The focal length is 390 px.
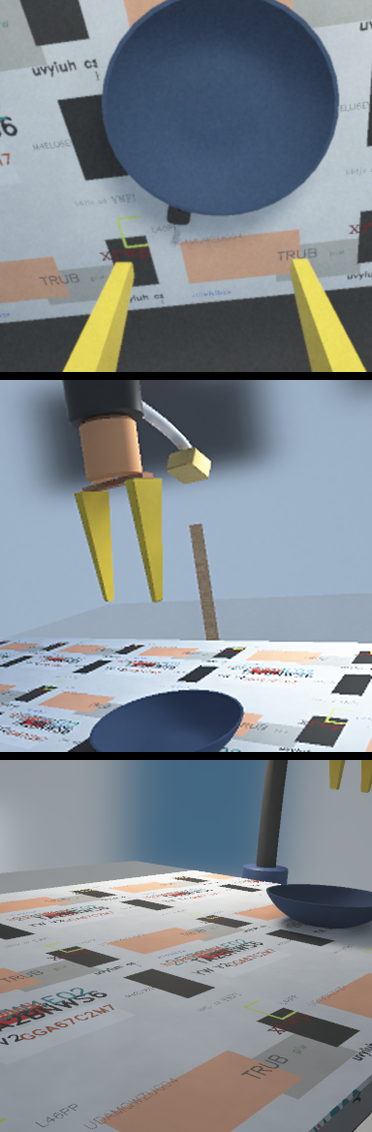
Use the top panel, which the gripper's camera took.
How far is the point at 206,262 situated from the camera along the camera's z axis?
0.386 metres

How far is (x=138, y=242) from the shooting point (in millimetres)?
379

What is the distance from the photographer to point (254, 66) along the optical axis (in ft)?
0.928

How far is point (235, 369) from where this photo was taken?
65.9cm

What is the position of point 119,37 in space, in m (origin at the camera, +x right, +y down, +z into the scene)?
(-0.047, -0.107, 0.285)

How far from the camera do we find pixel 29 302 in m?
0.429

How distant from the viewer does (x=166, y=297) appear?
1.358 ft

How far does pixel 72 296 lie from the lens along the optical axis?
0.421m

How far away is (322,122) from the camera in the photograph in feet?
0.902

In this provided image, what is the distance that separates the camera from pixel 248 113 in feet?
0.988
